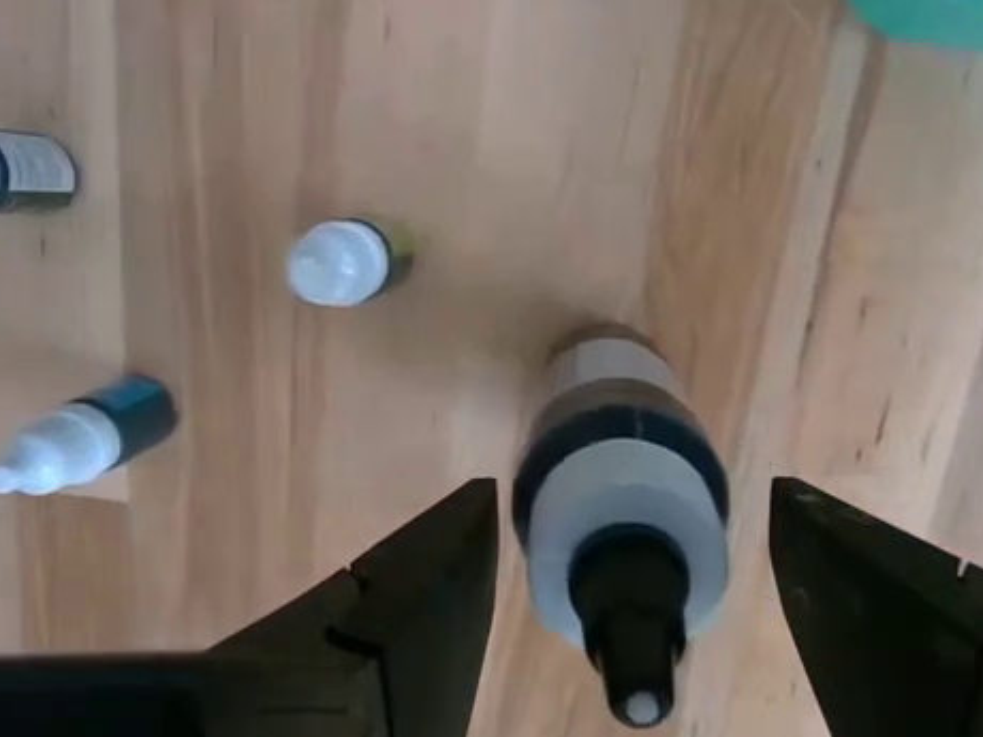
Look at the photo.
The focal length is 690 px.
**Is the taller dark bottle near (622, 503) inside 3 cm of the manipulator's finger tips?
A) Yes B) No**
A

